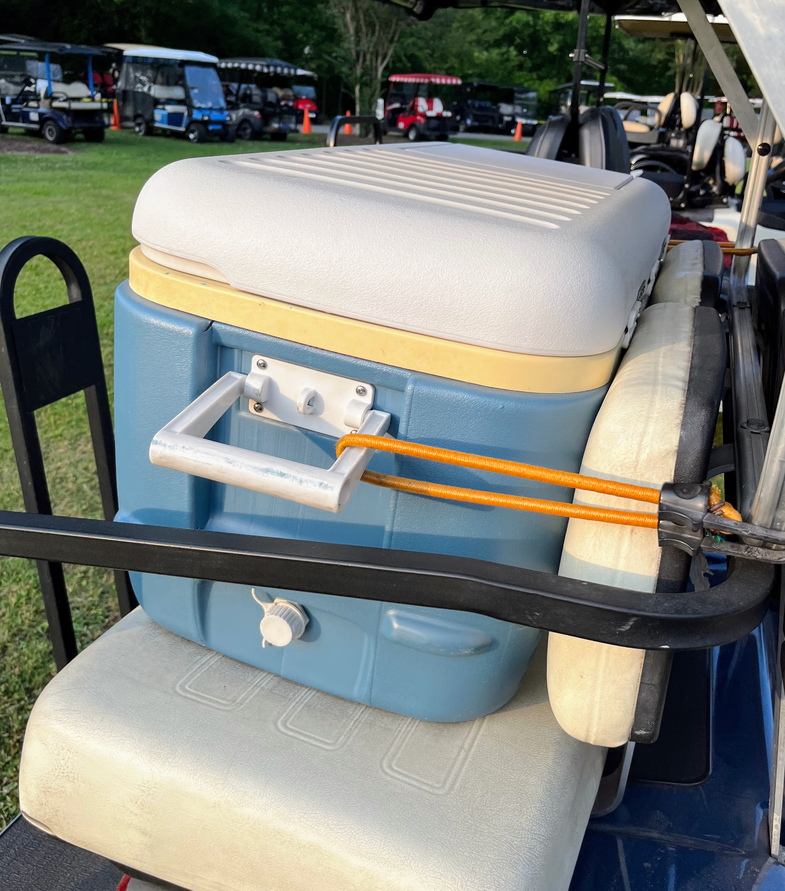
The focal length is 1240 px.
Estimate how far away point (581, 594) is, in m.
0.971
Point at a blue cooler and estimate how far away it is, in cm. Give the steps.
Location: (369, 353)
Opposite edges: (240, 660), (476, 152)
Size in the image = √((476 - 240)² + (660 - 152)²) = 560 px
Real size ≈ 49.5 cm
Depth = focal length × real size / size in the image = 1240 × 49.5 / 560 = 109.6 cm
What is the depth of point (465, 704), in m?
1.161
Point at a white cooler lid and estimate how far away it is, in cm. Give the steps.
Location: (418, 241)
Opposite edges: (137, 209), (655, 263)
Size in the image = √((655 - 137)² + (263 - 209)²) = 521 px
Real size ≈ 44.8 cm
Depth = focal length × real size / size in the image = 1240 × 44.8 / 521 = 106.6 cm
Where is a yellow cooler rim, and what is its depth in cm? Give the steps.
Location: (367, 335)
Opposite edges: (128, 281), (603, 385)
Size in the image = √((603 - 128)² + (385 - 281)²) = 486 px
Real size ≈ 41.2 cm
Depth = focal length × real size / size in the image = 1240 × 41.2 / 486 = 105.1 cm
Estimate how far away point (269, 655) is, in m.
1.227
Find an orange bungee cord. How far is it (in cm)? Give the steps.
Location: (507, 470)
Opposite edges: (335, 449), (656, 516)
Size in the image = √((656 - 335)² + (516 - 449)²) = 328 px
Real size ≈ 26.3 cm
Depth = focal length × real size / size in the image = 1240 × 26.3 / 328 = 99.4 cm
